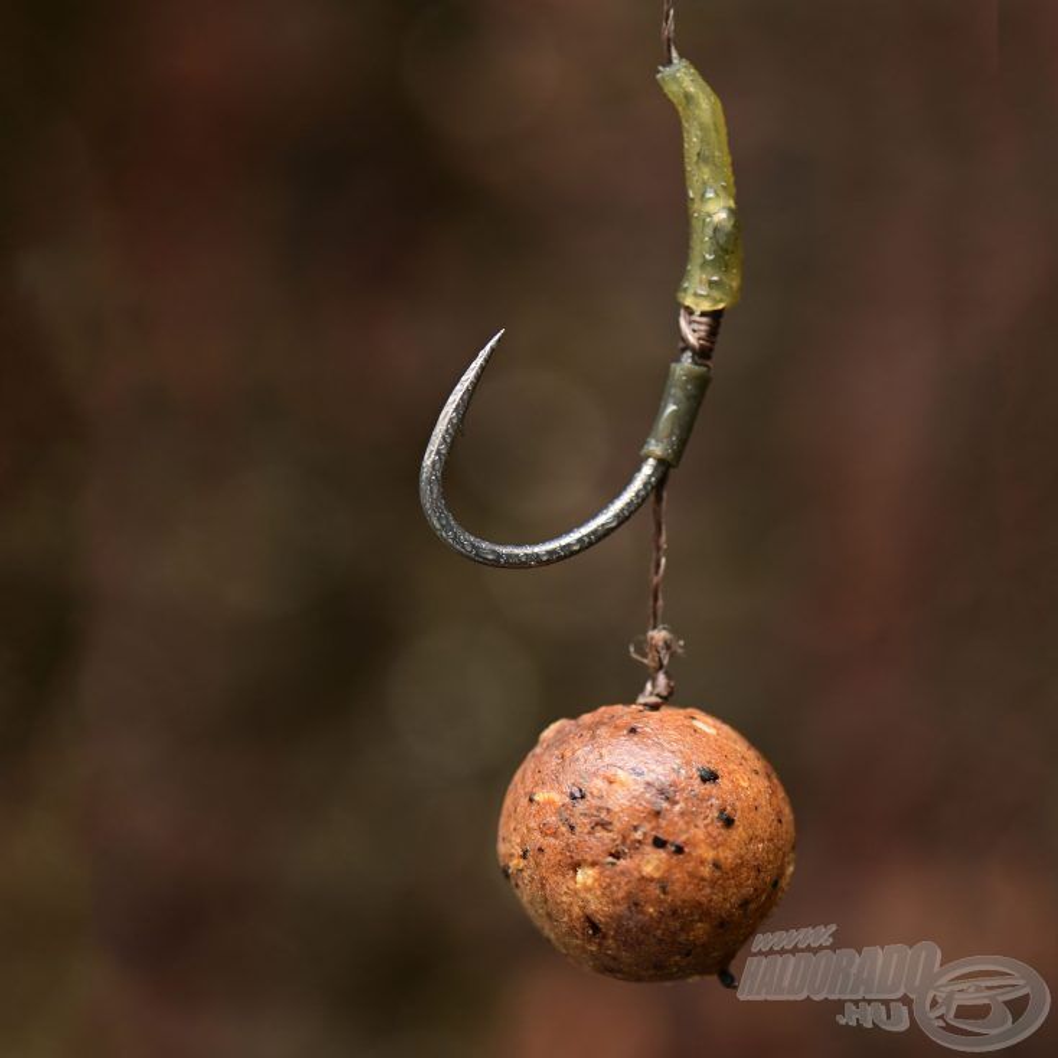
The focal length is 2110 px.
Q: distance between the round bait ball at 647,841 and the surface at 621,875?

approx. 0.2 cm

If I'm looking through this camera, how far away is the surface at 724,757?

approx. 11.6 cm

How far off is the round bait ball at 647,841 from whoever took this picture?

approx. 11.3 cm

